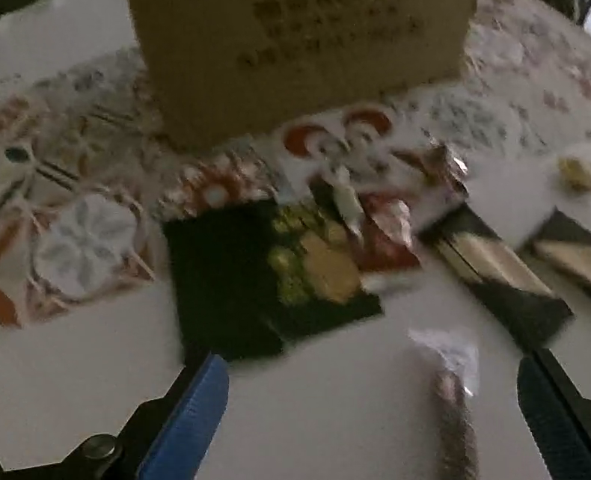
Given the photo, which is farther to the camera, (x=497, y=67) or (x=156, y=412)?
(x=497, y=67)

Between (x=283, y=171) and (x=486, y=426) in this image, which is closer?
(x=486, y=426)

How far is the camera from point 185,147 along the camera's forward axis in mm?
301

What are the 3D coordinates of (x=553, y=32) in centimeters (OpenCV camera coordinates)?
(26.4, -22.2, 39.4)

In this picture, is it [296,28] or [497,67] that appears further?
[497,67]

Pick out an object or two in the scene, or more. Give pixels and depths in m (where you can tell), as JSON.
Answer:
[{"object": "dark green packet", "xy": [266, 273], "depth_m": 0.232}, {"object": "long clear-wrapped dark stick", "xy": [457, 456]}, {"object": "yellow wrapped sweet", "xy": [584, 173], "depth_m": 0.245}]

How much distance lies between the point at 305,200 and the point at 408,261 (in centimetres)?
6.7

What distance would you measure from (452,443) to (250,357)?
0.099 m

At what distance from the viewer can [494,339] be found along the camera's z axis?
0.208 metres

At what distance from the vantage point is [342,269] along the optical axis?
0.230m

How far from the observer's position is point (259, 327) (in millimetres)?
218

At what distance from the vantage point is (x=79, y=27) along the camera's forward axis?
0.475m

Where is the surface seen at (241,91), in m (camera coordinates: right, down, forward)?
(-0.037, -0.094, 0.283)

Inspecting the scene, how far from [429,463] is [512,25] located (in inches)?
16.72

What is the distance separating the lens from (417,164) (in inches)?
11.10

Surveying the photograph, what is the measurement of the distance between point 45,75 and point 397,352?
43.5 centimetres

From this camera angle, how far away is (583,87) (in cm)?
33.2

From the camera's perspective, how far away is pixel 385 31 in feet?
0.926
